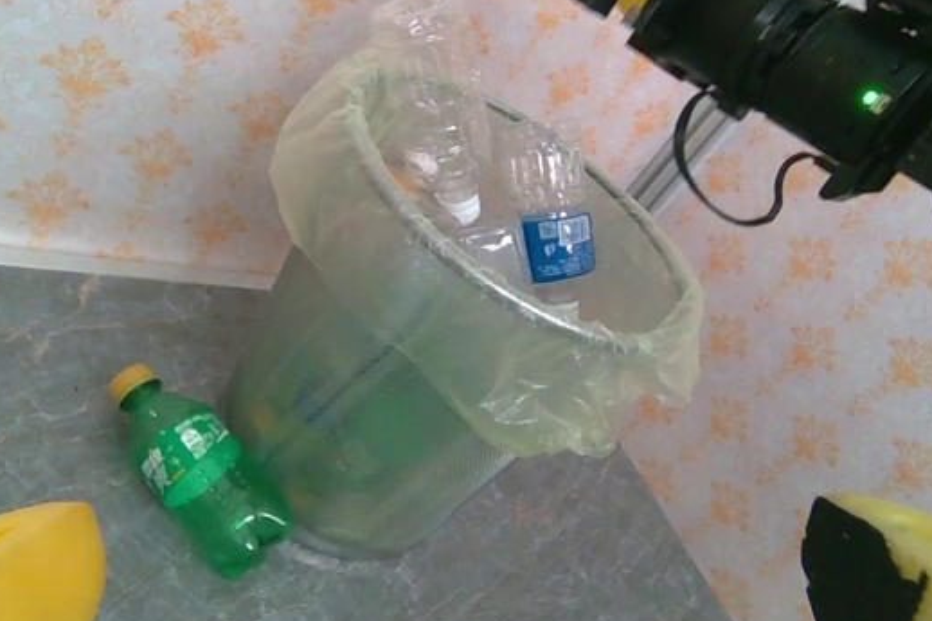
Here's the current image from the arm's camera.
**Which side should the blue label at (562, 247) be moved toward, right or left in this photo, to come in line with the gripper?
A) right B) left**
B)

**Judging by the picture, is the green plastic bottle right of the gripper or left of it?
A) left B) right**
A)

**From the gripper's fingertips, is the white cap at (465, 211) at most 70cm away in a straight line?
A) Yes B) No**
A)

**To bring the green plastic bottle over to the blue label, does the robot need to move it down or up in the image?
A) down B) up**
B)

